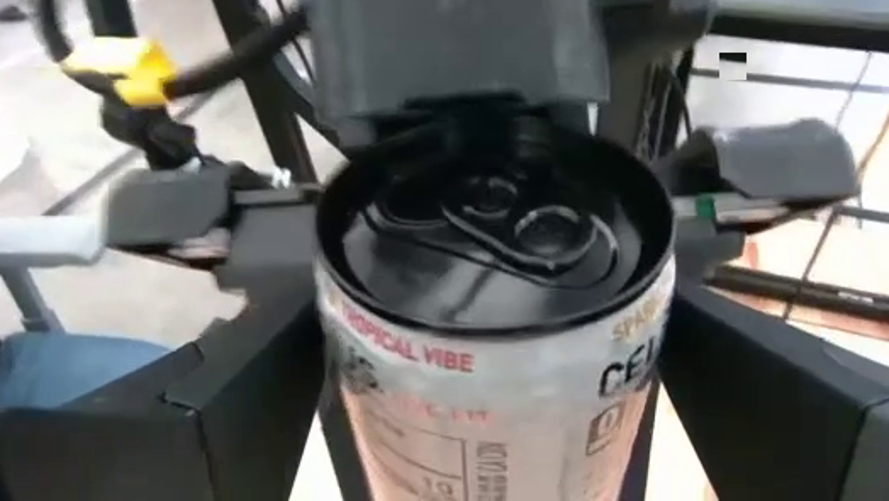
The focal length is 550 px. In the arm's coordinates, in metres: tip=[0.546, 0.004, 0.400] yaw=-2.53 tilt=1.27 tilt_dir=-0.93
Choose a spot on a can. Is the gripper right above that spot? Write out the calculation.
Can: pixel (494, 223)
Spot straight below the gripper: (499, 293)
Offset right in the image ≈ 0.000 m
Offset up in the image ≈ -0.009 m (measured in the arm's xy plane; from this camera angle, the point appears above the landing spot)
Image right, in the arm's axes = (cos(yaw), sin(yaw)) = (cos(-2.53), sin(-2.53)) = (-0.819, -0.574)
Image up, in the arm's axes = (-sin(yaw), cos(yaw)) = (0.574, -0.819)
Move = offset right · image right + offset up · image up = 0.000 · (-0.819, -0.574) + (-0.009) · (0.574, -0.819) = (-0.005, 0.007) m
Target = tip + move = (0.546, 0.004) + (-0.005, 0.007) = (0.541, 0.011) m
Length of the move = √((-0.005)² + 0.007²) = 0.009 m
Lined up (within 0.02 m)? 0.009 < 0.02, so yes
